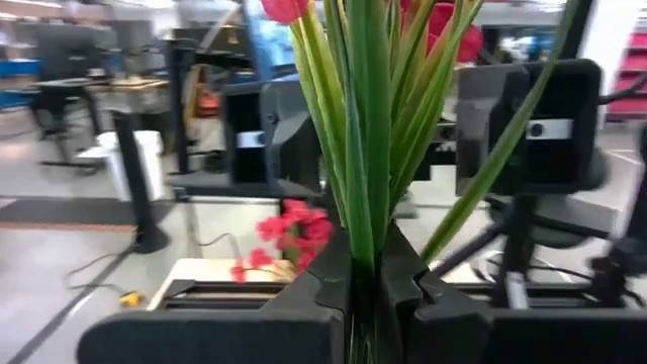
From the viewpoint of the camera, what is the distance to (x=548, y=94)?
0.490 ft

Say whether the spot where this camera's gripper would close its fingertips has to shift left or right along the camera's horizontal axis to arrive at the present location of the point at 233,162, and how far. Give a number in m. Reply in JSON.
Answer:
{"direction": "left", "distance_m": 0.063}

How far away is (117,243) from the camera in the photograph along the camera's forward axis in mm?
2492

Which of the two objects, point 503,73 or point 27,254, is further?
point 27,254

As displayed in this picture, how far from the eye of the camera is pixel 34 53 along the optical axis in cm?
337.9

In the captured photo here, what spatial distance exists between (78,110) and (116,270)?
11.090 ft

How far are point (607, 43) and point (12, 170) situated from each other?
6620 millimetres

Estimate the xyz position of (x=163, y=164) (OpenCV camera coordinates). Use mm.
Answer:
(-1931, -246, 3859)

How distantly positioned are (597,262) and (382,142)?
87.7 centimetres

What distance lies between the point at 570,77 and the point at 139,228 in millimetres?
2720

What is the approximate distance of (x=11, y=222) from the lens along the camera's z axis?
2.746m

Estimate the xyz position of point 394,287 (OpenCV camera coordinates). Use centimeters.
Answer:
(1.4, 2.1, 6.8)

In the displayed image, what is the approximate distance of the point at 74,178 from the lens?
3.622 m

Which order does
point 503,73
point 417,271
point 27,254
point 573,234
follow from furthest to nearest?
point 27,254 → point 573,234 → point 503,73 → point 417,271

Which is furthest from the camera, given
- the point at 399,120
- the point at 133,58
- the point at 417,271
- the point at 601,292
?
the point at 133,58

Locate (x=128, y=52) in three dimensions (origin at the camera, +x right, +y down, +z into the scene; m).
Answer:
(-2.821, -1.899, 4.631)

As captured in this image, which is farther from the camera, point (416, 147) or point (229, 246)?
point (229, 246)

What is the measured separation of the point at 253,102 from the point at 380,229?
11.4cm

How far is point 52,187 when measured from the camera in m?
3.387

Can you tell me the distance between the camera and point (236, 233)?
8.573 feet

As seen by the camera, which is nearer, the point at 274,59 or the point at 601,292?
the point at 601,292

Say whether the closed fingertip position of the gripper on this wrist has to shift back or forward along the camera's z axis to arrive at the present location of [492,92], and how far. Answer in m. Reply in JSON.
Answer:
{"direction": "forward", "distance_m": 0.031}

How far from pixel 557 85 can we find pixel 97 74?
15.507ft

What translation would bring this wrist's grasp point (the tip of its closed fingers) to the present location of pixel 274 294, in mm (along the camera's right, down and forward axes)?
(-128, 229, 630)

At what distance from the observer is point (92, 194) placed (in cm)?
325.6

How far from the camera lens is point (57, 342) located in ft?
5.412

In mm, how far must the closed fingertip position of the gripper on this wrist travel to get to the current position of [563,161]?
115
